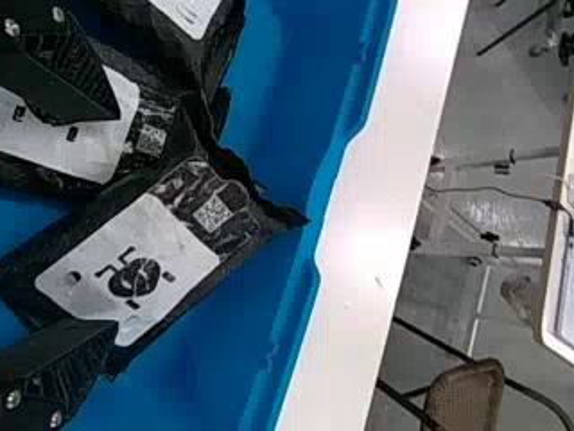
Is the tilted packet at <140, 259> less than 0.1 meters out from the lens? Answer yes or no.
no
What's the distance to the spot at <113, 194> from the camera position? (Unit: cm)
16.1 centimeters
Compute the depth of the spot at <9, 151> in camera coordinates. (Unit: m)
0.152 meters
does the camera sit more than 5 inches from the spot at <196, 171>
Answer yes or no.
yes
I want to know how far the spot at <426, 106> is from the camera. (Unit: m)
0.409 meters
